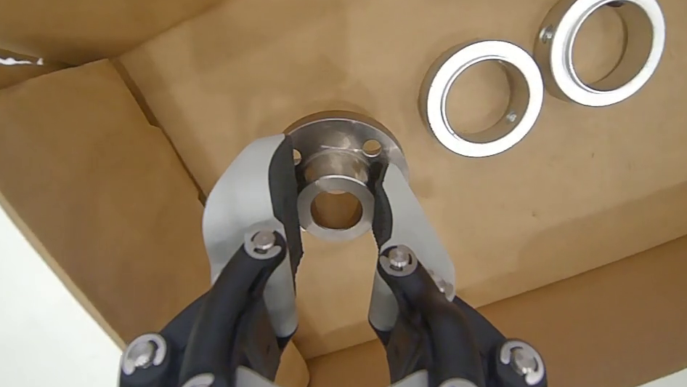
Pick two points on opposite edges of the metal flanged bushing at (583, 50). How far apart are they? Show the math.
Real span ≈ 5.2 cm
Endpoints: (538, 62), (664, 29)
Span in the image = √((664 - 538)² + (62 - 29)²) = 130 px
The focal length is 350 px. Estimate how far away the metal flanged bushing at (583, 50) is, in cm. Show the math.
Distance from the camera = focal length · real span / span in the image = 350 · 5.2 / 130 = 14.0 cm
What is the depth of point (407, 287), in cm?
8.4
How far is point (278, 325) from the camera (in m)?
0.091
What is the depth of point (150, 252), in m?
0.139
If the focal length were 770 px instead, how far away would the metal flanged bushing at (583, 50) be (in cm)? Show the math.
Distance from the camera = focal length · real span / span in the image = 770 · 5.2 / 130 = 30.8 cm
